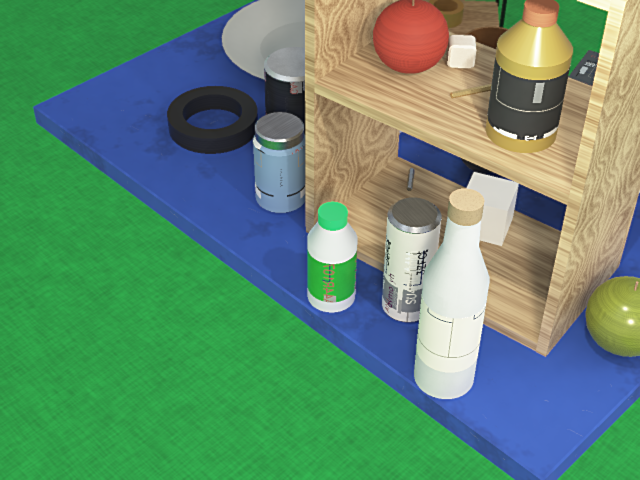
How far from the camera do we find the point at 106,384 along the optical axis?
2238 millimetres

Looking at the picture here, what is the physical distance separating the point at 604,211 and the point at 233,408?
1.31m

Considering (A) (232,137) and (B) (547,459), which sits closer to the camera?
(B) (547,459)

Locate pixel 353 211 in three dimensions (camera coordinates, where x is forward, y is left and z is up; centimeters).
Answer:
(123.0, -3.9, 3.3)

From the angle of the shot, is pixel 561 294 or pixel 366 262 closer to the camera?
pixel 561 294

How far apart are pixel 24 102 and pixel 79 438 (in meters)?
1.22

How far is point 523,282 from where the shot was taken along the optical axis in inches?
45.09

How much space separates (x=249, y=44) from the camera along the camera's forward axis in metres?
1.50

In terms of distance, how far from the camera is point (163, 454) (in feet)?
6.91

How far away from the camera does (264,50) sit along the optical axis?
149.7cm

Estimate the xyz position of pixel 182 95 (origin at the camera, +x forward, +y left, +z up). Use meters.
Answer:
(1.379, 0.179, 0.188)

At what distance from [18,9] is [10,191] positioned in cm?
91.7

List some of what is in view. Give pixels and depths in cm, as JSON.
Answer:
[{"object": "bottle", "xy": [331, 259], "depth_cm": 107.5}]

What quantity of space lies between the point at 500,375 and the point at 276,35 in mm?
677

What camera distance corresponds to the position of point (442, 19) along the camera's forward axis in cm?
105.6

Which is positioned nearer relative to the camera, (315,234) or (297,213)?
(315,234)

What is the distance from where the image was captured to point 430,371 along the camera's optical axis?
102.2cm

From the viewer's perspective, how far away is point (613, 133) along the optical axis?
3.066ft
